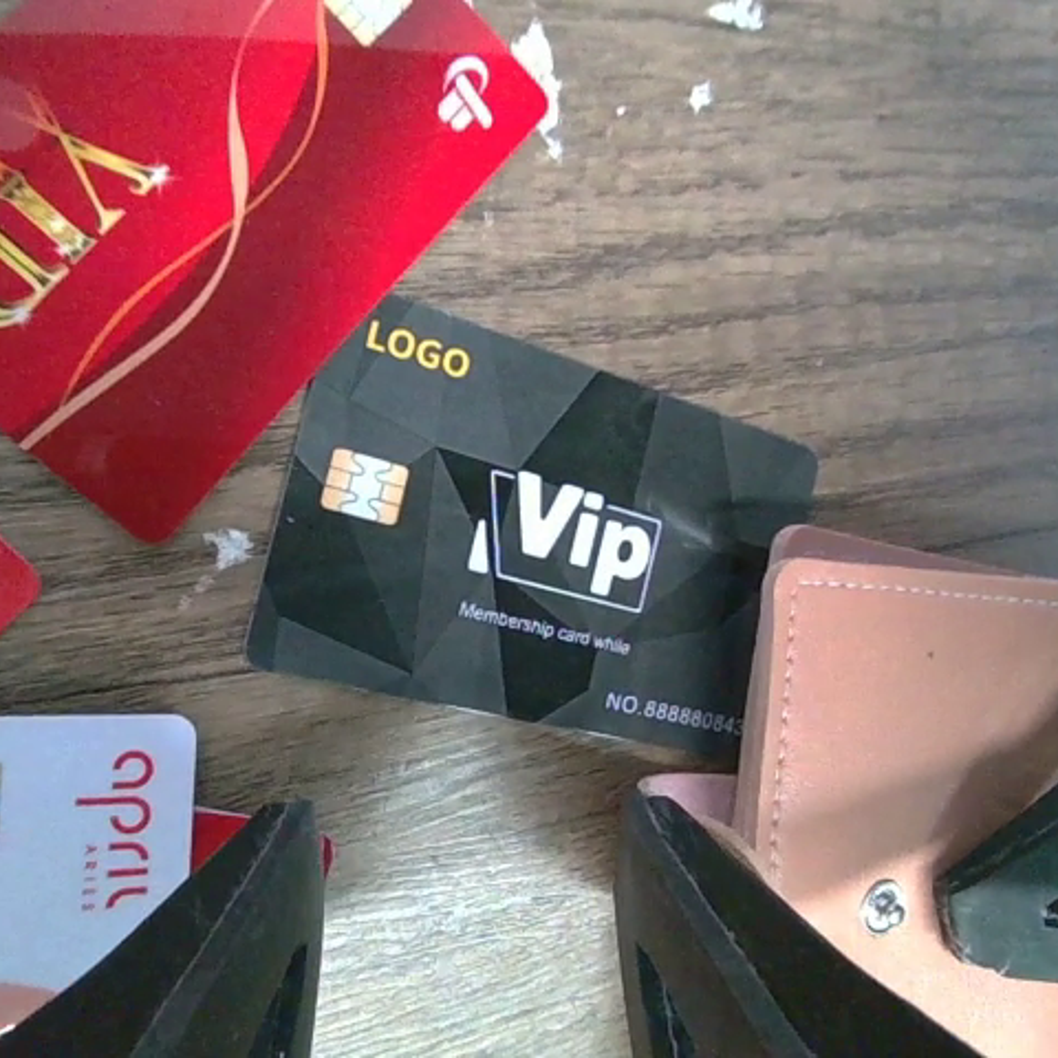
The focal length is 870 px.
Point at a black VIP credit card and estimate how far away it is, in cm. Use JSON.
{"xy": [523, 534], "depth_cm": 12.8}
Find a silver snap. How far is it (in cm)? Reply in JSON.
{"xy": [884, 904], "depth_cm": 13.1}
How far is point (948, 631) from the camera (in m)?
0.132
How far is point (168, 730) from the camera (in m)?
0.110
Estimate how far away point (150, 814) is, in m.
0.109
